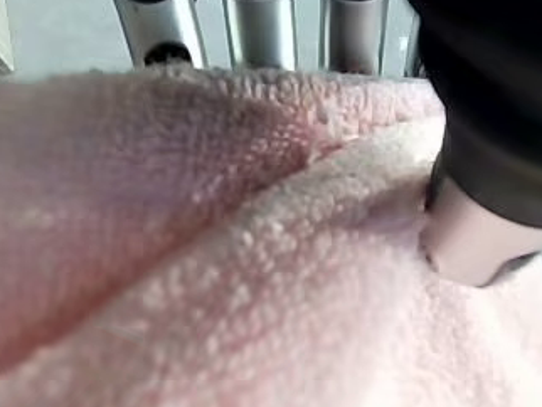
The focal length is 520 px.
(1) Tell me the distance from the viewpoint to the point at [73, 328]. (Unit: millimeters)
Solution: Approximately 105 millimeters.
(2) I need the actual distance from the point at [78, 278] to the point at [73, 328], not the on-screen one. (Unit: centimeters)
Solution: Looks like 1.0 centimeters.
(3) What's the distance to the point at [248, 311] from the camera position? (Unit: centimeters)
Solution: 10.1 centimeters, roughly.
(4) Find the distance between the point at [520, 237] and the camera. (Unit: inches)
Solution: Looks like 3.4 inches.
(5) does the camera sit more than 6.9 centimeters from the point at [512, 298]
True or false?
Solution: True.
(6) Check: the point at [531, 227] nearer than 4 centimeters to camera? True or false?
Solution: False.
